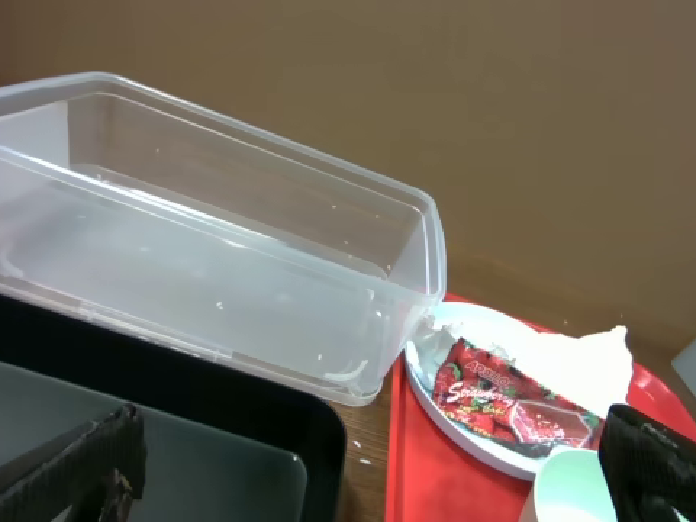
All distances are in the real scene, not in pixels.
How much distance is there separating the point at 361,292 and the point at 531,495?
0.145 m

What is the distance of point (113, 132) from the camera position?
0.431m

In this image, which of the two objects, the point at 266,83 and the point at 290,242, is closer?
the point at 290,242

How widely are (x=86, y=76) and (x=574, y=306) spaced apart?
0.571 m

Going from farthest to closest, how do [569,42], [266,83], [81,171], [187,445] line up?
[266,83]
[569,42]
[81,171]
[187,445]

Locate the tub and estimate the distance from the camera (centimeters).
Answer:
(189, 218), 26.5 centimeters

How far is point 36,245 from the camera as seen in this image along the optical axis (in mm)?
299

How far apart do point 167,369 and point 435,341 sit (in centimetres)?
18.0

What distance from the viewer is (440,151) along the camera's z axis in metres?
0.569

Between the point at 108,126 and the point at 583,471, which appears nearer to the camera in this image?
the point at 583,471

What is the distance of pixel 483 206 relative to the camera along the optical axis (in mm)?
594

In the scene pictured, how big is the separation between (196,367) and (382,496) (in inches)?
5.12

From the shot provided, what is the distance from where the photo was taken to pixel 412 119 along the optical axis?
555mm

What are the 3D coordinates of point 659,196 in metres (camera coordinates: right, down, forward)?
(0.383, -0.079, 0.553)

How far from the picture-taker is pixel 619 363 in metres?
0.382

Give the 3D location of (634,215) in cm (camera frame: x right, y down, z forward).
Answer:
(36.1, -5.8, 56.8)

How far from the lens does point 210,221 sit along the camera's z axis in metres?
0.265

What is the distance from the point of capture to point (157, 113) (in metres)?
0.414
